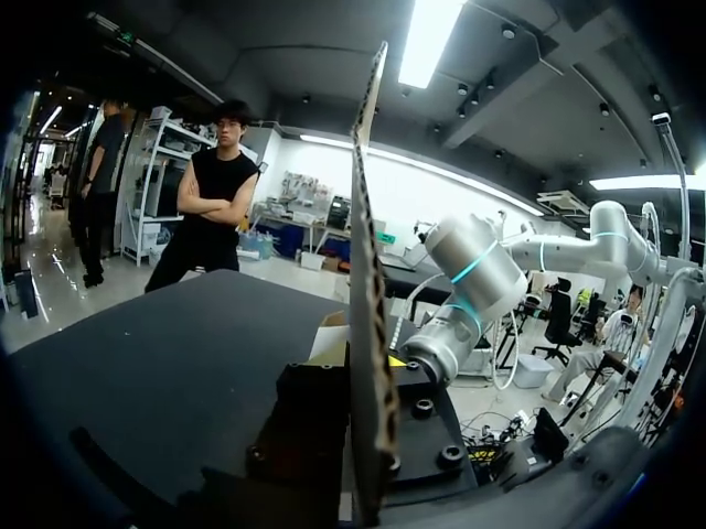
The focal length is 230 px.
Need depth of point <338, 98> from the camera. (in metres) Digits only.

3.76

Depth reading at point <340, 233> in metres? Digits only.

4.38

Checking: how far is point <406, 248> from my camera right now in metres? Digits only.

4.80

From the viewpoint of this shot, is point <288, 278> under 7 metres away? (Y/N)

Y

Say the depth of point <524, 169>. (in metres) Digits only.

4.08

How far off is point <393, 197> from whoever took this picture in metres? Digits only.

4.75

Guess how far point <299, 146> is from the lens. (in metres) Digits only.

4.68

